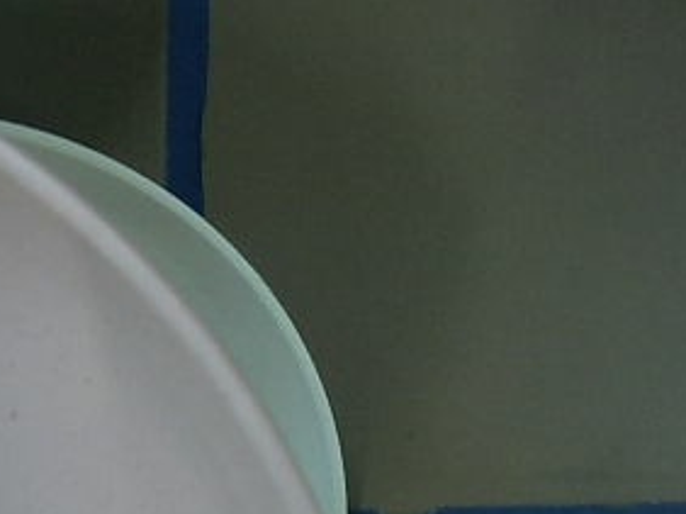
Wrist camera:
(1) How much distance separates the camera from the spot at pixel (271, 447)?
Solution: I'd estimate 15.8 cm.
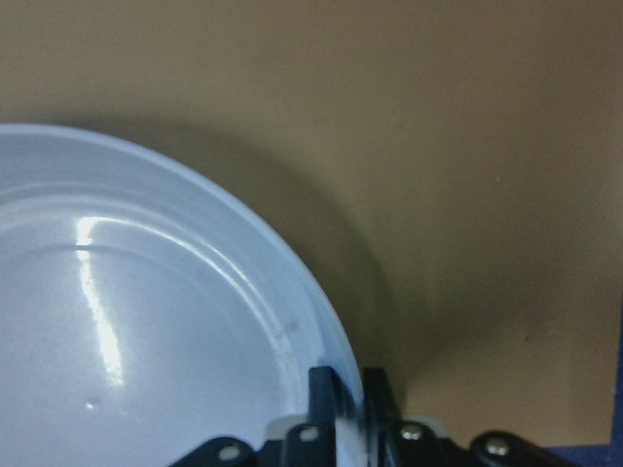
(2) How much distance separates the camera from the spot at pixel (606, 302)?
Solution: I'd estimate 15.3 cm.
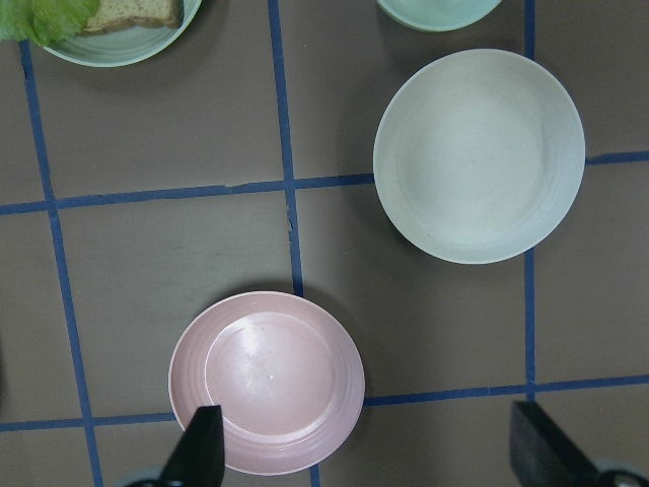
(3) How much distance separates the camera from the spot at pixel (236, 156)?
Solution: I'd estimate 47.4 cm.
